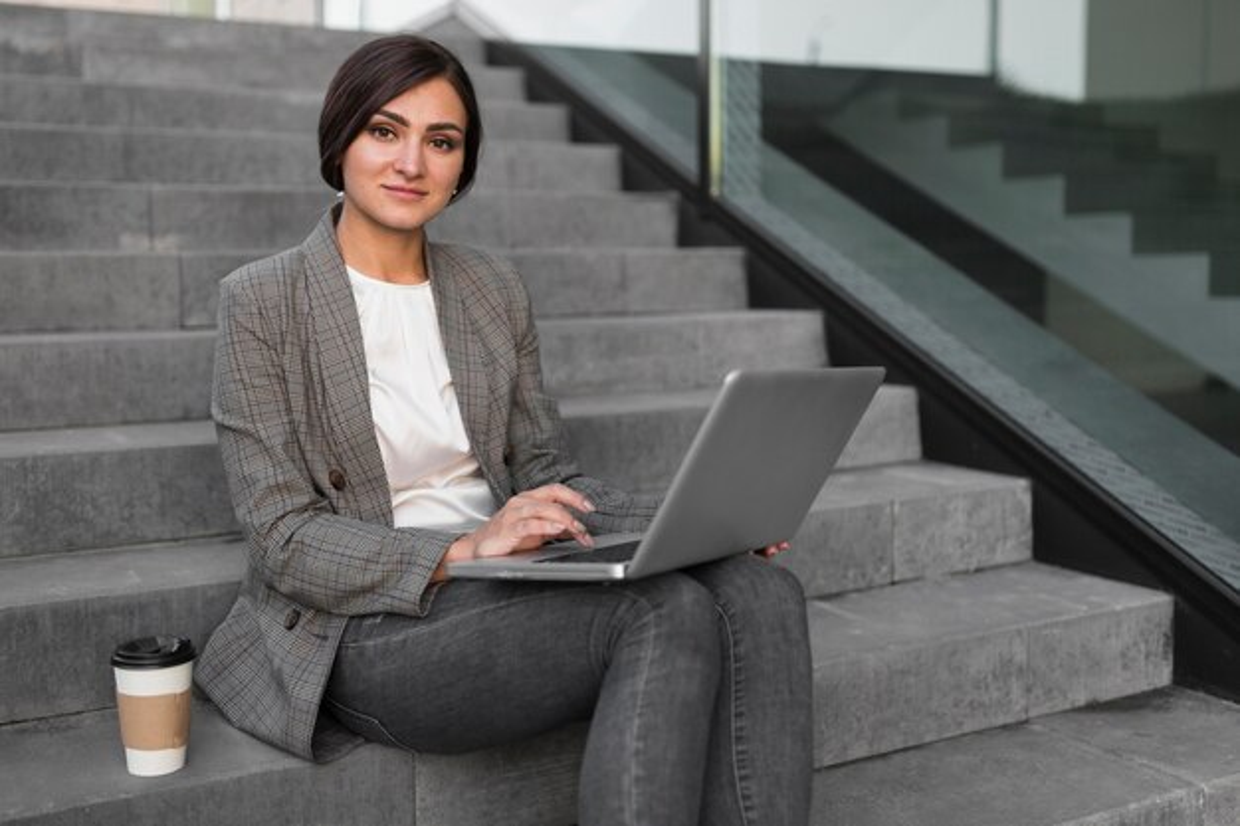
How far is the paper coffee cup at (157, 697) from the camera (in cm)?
165.4
